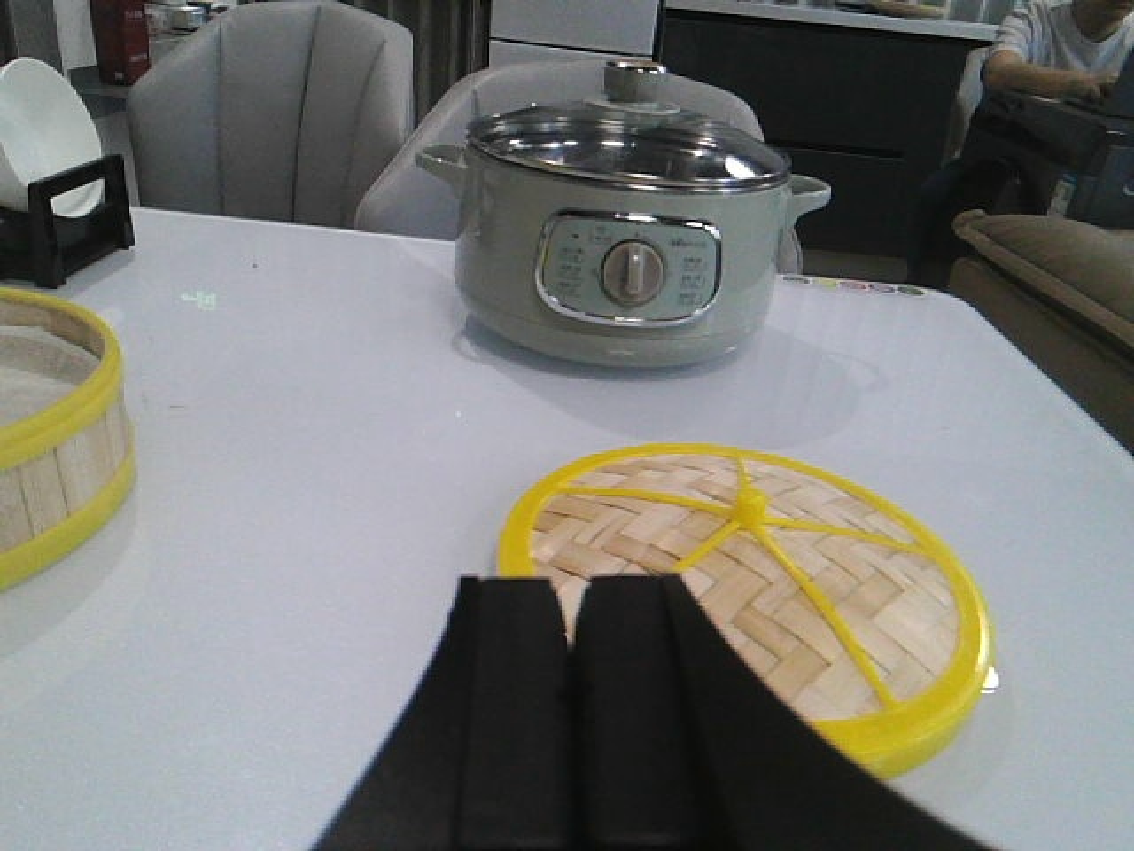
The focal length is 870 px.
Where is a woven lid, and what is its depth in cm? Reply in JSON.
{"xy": [833, 593], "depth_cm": 36.5}
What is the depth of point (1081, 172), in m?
1.679
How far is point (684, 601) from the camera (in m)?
0.102
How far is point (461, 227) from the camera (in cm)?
63.6
